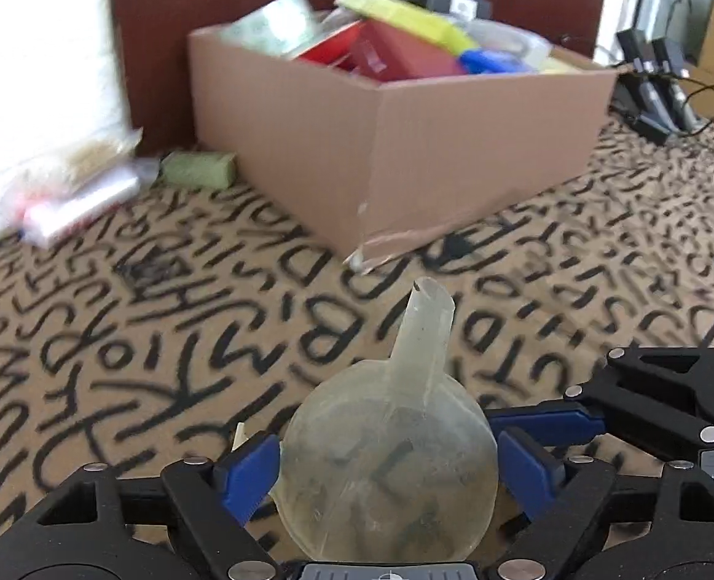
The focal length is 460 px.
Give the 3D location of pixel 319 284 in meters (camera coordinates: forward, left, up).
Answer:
(0.274, 0.022, 0.004)

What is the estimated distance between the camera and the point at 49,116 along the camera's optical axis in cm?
33.2

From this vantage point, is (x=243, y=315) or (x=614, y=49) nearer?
(x=243, y=315)

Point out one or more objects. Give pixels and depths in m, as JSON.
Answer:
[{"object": "cardboard box", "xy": [461, 145], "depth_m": 0.266}, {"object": "translucent funnel", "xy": [399, 403], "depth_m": 0.125}]

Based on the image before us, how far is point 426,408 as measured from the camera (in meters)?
0.124

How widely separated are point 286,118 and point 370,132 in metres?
0.082

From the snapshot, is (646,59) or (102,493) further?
(646,59)

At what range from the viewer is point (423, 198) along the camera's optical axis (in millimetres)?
276

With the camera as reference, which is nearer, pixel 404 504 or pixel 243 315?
pixel 404 504

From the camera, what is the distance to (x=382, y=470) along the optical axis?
4.77 inches

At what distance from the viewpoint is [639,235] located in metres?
0.342

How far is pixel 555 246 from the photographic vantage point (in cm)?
31.6

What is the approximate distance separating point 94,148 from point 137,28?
0.403ft

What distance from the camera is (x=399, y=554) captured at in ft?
0.388

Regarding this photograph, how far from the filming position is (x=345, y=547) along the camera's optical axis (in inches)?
4.80

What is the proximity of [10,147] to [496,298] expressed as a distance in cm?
43.0

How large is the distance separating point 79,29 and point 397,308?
0.371 metres

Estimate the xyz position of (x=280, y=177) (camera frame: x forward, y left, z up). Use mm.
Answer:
(316, 54, 80)
